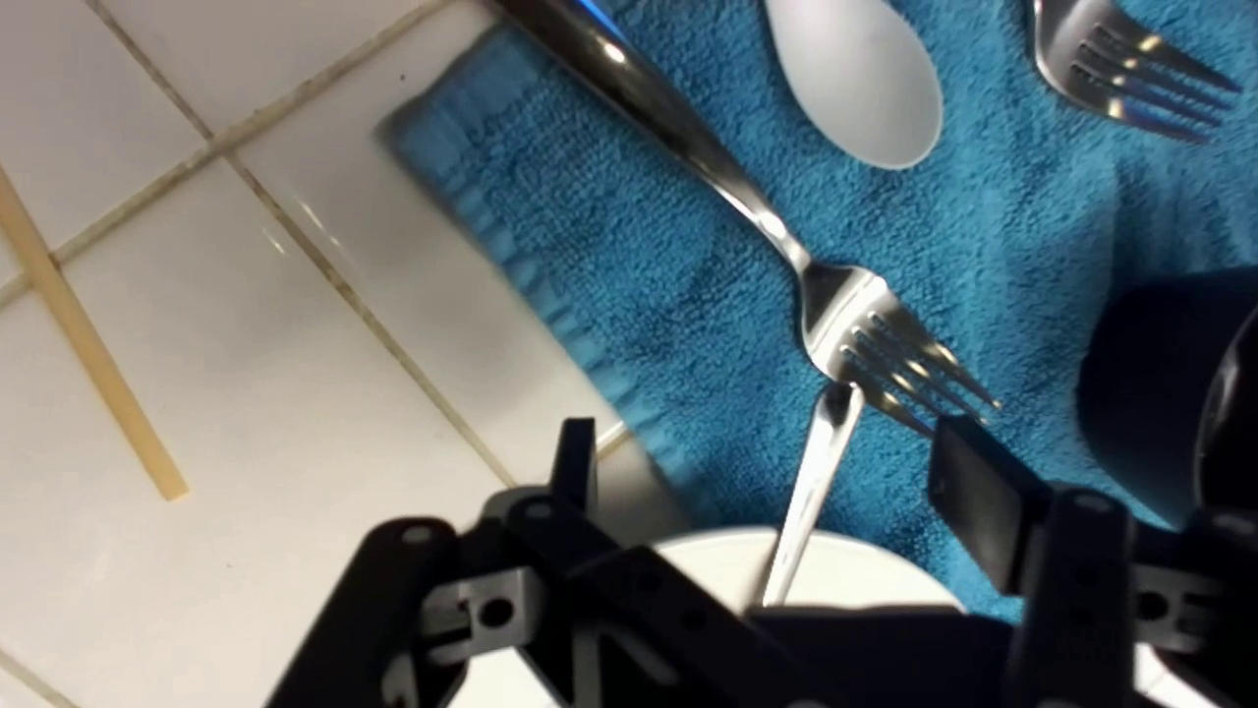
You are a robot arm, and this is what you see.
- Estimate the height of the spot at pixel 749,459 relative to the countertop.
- about 0.0 inches
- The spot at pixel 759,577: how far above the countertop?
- about 0.8 inches
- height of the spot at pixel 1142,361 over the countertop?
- about 1.0 inches
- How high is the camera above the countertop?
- about 7.0 inches
